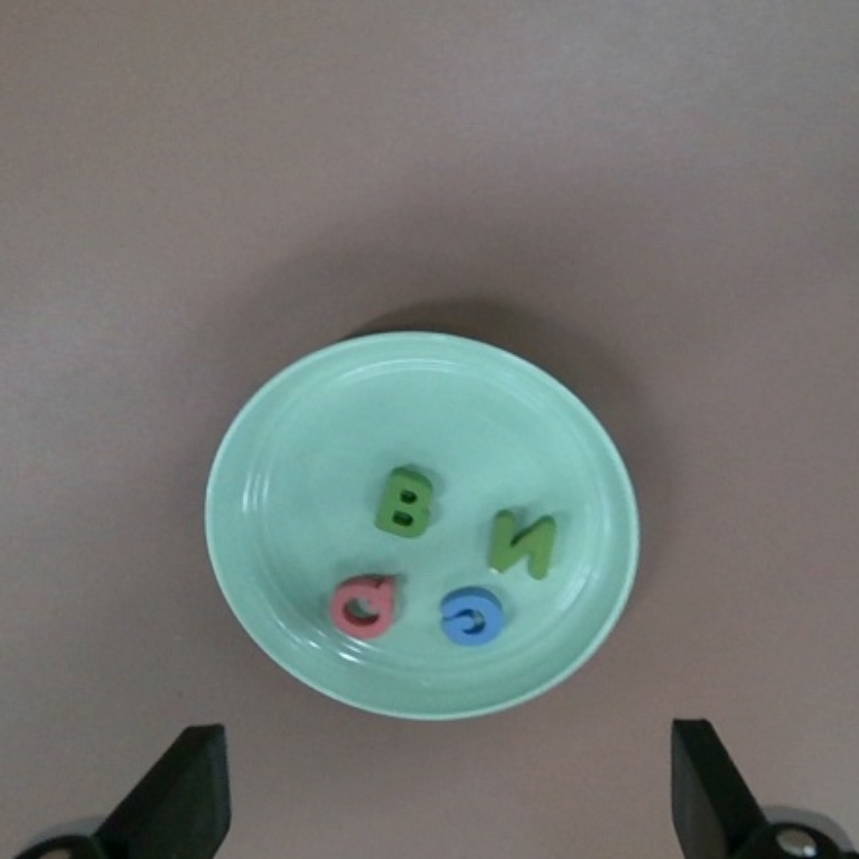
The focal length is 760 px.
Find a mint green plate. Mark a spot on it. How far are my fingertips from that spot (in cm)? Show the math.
Where the fingertips would meet: at (449, 735), depth ≈ 16.4 cm
Mint green plate: at (448, 408), depth ≈ 34.4 cm
Ahead = object depth - fingertip depth = 34.4 - 16.4 = 18.0 cm
Right of the fingertips ≈ -1.2 cm
Down from the fingertips ≈ -8.4 cm
Distance = √(ahead² + right² + down²) = √(18.0² + (-1.2)² + (-8.4)²) = 19.9 cm
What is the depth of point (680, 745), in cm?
13.9
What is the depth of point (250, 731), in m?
0.43
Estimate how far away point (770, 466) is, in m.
0.35
